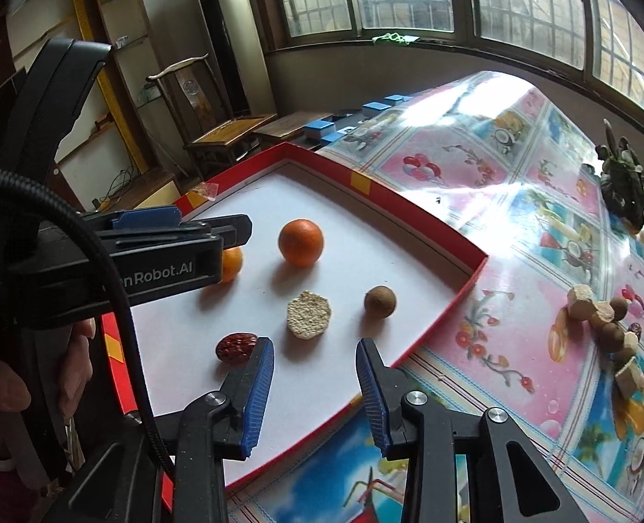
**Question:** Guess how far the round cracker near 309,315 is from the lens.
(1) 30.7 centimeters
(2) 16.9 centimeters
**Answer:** 2

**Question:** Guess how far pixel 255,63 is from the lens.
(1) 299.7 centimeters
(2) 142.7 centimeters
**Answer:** 2

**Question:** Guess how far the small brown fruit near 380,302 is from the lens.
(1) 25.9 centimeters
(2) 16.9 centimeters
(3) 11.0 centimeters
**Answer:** 2

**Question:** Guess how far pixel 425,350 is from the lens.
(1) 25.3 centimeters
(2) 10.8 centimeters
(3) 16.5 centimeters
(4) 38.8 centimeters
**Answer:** 3

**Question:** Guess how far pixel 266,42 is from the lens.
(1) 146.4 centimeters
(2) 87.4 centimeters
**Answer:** 1

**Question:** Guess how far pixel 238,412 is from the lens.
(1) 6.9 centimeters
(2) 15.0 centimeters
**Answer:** 1

